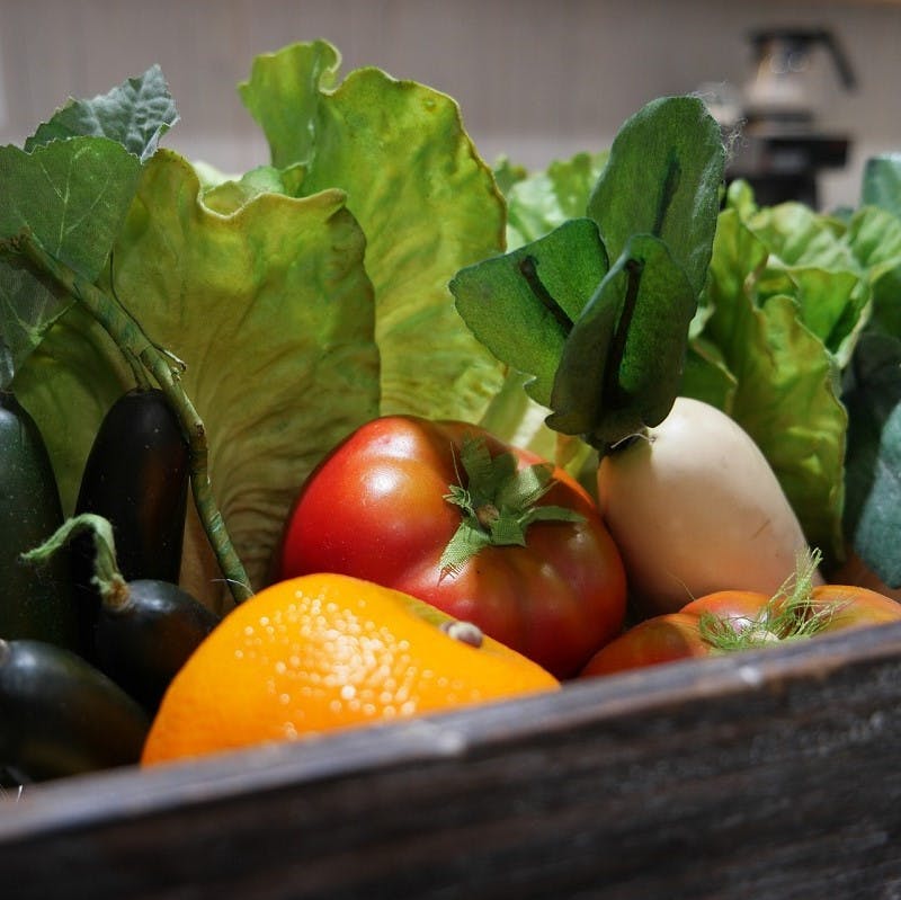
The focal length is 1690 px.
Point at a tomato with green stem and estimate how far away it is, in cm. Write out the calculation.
Pixel: (465, 534)
Opposite edges: (310, 477), (624, 598)
Span in the image = √((624 − 310)² + (598 − 477)²) = 337 px
True span ≈ 8.1 cm
Depth = focal length × true span / span in the image = 1690 × 8.1 / 337 = 40.6 cm
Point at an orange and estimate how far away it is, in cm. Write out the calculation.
Pixel: (328, 669)
Opposite edges: (166, 696), (534, 662)
Span in the image = √((534 − 166)² + (696 − 662)²) = 370 px
True span ≈ 7.1 cm
Depth = focal length × true span / span in the image = 1690 × 7.1 / 370 = 32.4 cm
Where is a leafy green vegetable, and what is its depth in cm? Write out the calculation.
Pixel: (231, 342)
Opposite edges: (184, 579), (265, 194)
Span in the image = √((265 − 184)² + (579 − 194)²) = 393 px
True span ≈ 10.0 cm
Depth = focal length × true span / span in the image = 1690 × 10.0 / 393 = 43.0 cm
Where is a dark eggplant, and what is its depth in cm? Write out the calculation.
Pixel: (133, 496)
Opposite edges: (88, 653), (153, 390)
Span in the image = √((153 − 88)² + (653 − 390)²) = 271 px
True span ≈ 6.1 cm
Depth = focal length × true span / span in the image = 1690 × 6.1 / 271 = 38.0 cm
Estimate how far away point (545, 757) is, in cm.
28.0
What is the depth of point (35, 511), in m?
0.374
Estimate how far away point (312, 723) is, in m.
0.314
